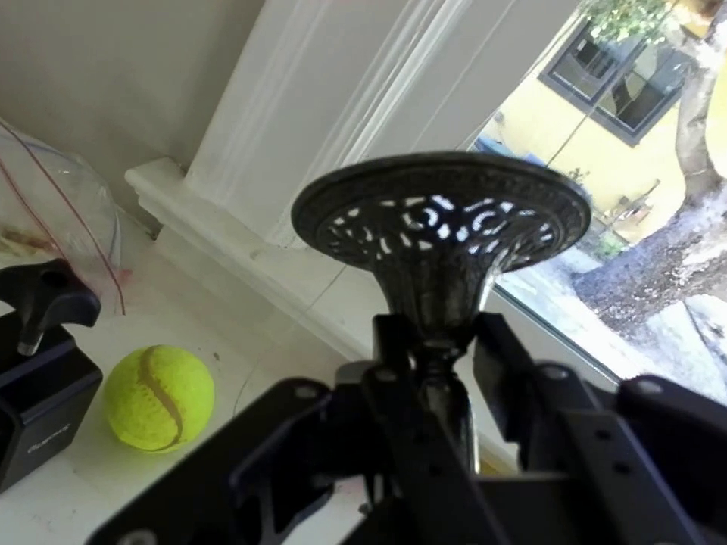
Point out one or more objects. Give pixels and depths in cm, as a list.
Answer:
- dark filigree stand [430, 292]: 16.0 cm

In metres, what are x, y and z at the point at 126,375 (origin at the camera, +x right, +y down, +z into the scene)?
(-0.134, 0.058, 0.308)

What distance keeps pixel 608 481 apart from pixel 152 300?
401 mm

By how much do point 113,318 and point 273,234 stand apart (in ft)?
0.448

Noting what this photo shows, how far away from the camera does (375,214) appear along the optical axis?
0.507 ft

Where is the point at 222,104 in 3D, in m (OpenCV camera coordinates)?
(-0.105, -0.125, 0.411)

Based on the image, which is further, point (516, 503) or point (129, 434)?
point (129, 434)

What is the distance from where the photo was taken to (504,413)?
140 millimetres

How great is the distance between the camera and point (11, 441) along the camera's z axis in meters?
0.249

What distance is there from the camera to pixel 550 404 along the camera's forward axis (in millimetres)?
114

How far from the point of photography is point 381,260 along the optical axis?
163 mm

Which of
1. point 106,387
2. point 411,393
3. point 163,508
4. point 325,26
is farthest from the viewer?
point 325,26

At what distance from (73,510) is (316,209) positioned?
24.1 centimetres

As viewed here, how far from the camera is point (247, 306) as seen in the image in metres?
0.471

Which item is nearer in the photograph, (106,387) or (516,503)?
(516,503)

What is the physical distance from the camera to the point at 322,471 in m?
0.119

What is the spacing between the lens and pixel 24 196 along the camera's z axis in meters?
0.316

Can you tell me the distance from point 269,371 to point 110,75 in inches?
10.76
